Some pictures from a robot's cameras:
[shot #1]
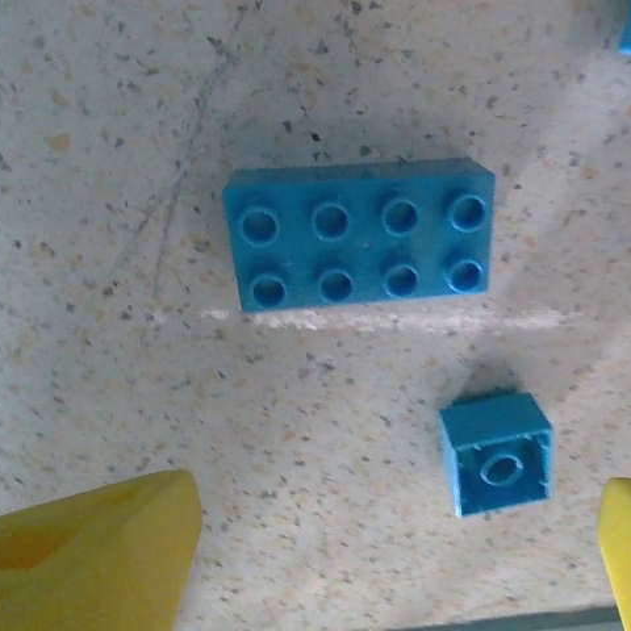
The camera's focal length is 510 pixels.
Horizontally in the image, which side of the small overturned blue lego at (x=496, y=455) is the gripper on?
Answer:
left
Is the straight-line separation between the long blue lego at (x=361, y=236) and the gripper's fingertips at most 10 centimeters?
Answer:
yes
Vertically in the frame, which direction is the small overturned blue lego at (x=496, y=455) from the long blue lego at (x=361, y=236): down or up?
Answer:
down
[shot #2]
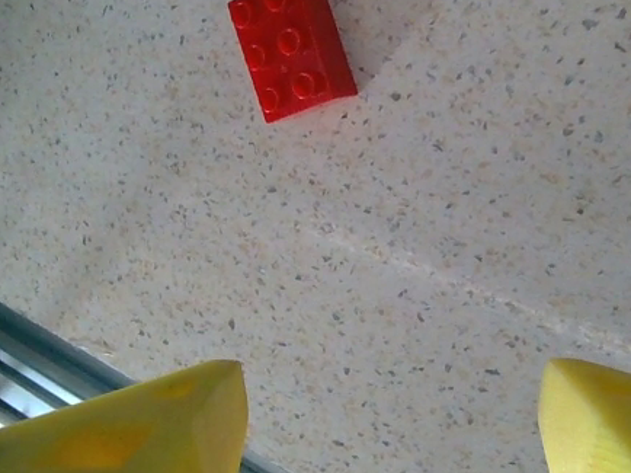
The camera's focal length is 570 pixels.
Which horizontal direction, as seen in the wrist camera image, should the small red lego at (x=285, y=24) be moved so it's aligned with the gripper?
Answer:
right
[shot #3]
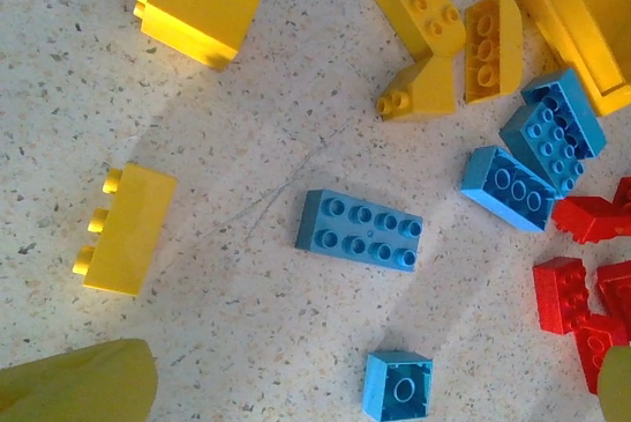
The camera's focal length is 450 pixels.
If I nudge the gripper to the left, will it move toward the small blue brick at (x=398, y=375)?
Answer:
no
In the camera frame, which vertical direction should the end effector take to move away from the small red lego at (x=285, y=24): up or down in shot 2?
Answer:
down
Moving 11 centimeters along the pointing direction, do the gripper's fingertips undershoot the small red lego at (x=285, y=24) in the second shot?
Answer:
yes
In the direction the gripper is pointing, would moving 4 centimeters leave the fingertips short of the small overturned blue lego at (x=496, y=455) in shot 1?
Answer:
yes
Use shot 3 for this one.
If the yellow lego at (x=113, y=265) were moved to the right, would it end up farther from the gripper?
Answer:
no
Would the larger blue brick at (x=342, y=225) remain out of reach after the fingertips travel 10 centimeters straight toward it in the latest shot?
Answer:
yes
